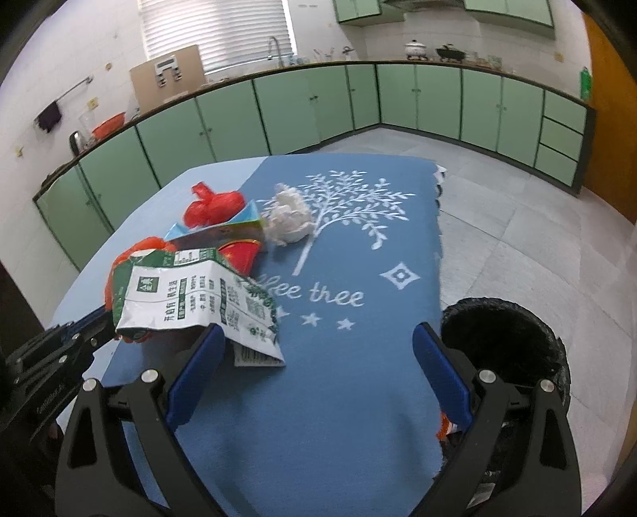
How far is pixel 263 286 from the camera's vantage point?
8.72 inches

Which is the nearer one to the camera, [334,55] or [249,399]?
[249,399]

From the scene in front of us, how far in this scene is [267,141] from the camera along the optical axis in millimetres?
1690

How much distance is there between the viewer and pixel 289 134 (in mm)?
1768

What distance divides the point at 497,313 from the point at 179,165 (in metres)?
1.783

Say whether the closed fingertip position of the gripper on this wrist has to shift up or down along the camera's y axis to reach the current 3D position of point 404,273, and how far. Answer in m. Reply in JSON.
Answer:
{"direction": "up", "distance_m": 0.025}

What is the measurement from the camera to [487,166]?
141.9cm

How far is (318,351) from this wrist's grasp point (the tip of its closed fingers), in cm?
4.8

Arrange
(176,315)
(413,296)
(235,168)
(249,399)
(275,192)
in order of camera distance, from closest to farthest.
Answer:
1. (176,315)
2. (249,399)
3. (413,296)
4. (275,192)
5. (235,168)

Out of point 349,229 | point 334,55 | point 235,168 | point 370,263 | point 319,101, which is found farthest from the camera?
point 334,55

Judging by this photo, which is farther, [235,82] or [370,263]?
[235,82]

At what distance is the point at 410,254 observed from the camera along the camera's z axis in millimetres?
220

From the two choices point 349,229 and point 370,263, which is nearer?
point 370,263

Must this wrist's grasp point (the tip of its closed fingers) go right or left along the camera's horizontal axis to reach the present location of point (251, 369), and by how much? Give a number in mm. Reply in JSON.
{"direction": "left", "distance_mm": 51}

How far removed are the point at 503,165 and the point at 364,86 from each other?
1.492 metres

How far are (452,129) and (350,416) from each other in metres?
2.331

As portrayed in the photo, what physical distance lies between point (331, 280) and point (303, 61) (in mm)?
2636

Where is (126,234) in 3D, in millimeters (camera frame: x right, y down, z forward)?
(-377, -49, 366)

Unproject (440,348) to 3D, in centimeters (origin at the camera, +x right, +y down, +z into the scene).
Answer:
(4.8, 3.5, 8.4)

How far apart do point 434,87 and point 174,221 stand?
2.276 meters

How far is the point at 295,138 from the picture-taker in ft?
5.969

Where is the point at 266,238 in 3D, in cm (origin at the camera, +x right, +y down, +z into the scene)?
(-5.2, -2.1, 23.6)

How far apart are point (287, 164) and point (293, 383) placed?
38.7cm

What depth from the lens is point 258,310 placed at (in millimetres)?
162

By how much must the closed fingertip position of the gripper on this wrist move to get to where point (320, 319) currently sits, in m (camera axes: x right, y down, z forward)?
(0.000, 0.010, 0.057)

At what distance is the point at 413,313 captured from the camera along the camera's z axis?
0.175 m

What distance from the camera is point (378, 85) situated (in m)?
1.995
